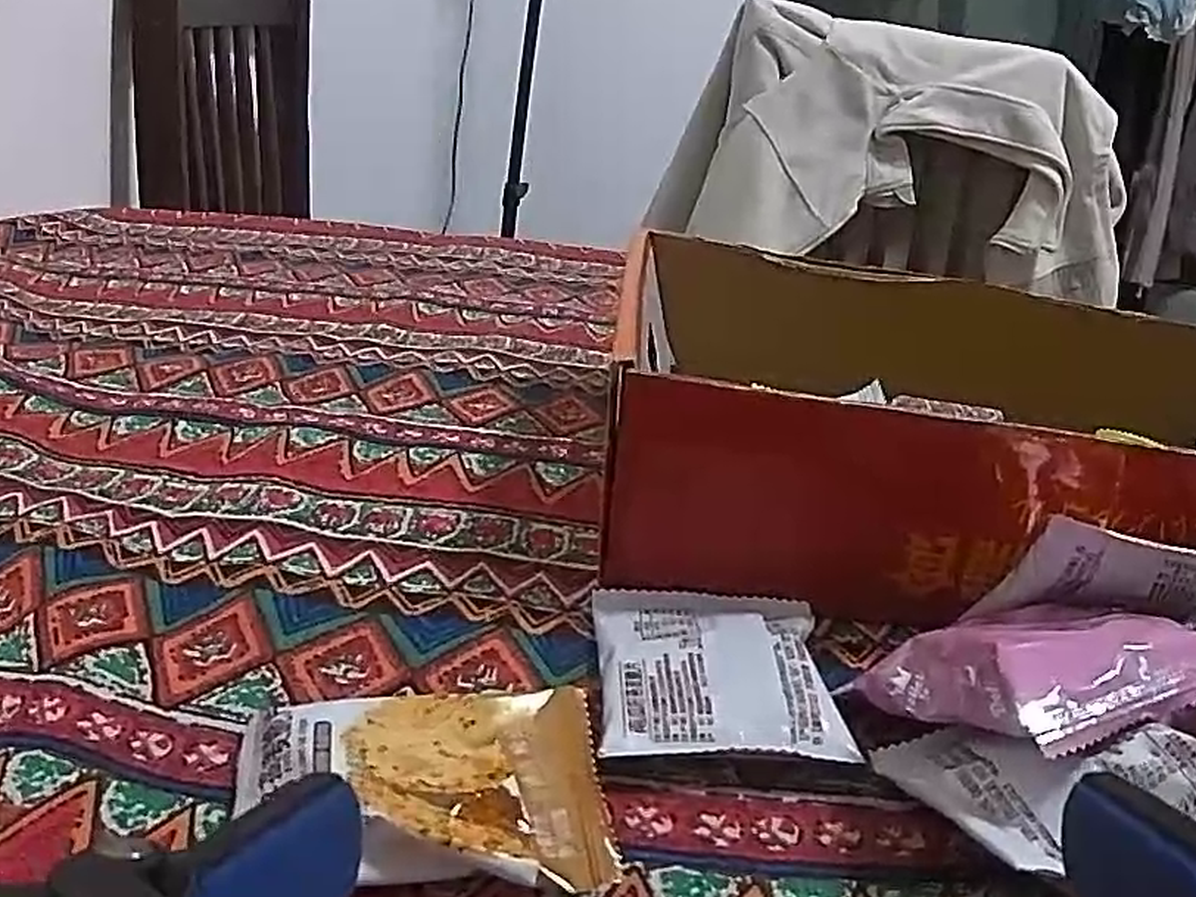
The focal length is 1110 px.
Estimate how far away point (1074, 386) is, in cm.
53.1
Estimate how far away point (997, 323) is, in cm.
51.6
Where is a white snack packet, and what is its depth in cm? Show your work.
Location: (694, 670)
Endpoints: (599, 673), (820, 678)
Apparent size = sqrt((820 - 599)^2 + (678 - 673)^2) = 221 px
Real size: about 5.5 cm
Depth = focal length * real size / apparent size = 1110 * 5.5 / 221 = 27.6 cm
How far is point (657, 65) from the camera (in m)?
1.857
